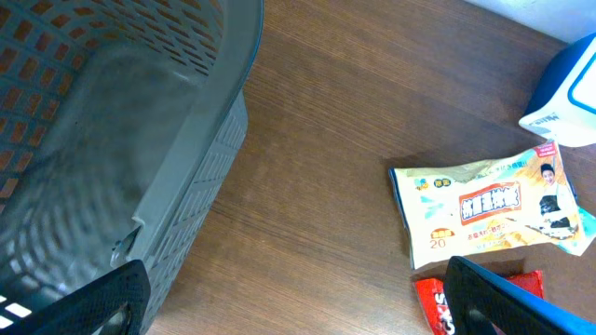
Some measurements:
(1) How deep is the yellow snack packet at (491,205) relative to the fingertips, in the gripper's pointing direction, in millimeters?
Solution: 255 mm
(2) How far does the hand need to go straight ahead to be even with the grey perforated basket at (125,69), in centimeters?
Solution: 34.9 cm
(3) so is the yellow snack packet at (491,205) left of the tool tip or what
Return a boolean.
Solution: False
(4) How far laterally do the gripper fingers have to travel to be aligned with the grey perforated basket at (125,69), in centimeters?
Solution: Left: 23.4 cm
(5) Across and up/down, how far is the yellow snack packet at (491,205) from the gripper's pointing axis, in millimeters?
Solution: Right: 246 mm and down: 139 mm
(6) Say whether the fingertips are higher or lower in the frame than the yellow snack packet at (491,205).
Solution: Lower
